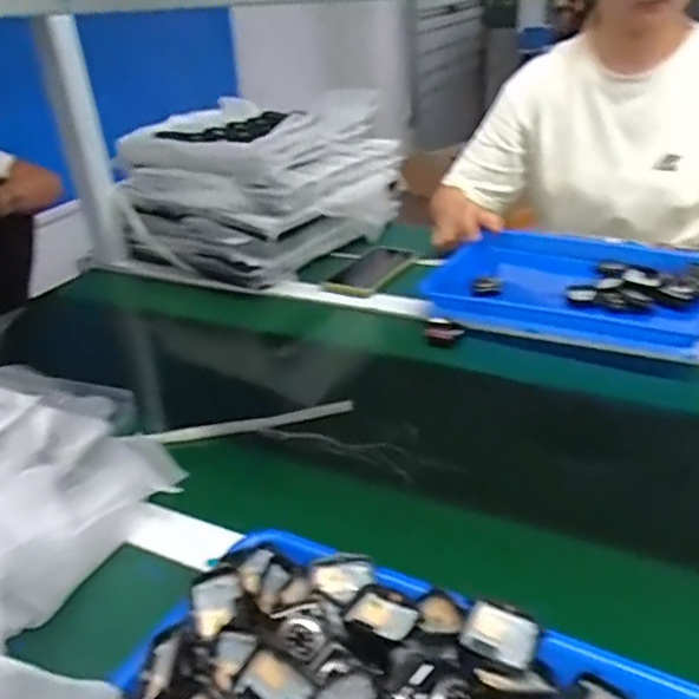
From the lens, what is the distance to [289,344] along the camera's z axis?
0.96m

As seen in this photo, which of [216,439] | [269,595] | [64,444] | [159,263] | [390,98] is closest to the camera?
[269,595]

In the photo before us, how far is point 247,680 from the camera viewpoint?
0.36 metres

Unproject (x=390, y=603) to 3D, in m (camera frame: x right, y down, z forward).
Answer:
(0.025, 0.155, 0.403)

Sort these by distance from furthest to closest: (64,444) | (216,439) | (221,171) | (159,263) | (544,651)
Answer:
(159,263) → (221,171) → (216,439) → (64,444) → (544,651)

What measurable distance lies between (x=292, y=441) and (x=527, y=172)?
28.40 inches

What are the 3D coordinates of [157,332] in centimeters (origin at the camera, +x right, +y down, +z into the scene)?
(-30.7, -2.7, 105.9)

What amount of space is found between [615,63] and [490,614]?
0.93m

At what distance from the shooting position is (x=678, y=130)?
976 mm

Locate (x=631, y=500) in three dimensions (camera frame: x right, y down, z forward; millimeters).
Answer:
(278, 149, 654)

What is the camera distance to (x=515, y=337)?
77.1cm

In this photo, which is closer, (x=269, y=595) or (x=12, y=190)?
(x=269, y=595)

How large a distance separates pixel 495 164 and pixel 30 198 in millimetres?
793

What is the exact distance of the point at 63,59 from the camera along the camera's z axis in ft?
2.68

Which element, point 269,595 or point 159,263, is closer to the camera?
point 269,595

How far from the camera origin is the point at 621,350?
0.72m

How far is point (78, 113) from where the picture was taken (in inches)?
34.70

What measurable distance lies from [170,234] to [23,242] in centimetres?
36.1

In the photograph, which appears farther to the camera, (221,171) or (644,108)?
(644,108)

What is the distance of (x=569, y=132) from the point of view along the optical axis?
1.05 meters

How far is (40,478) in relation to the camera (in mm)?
445

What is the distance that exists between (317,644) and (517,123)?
3.047 feet

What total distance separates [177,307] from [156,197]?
16.7cm
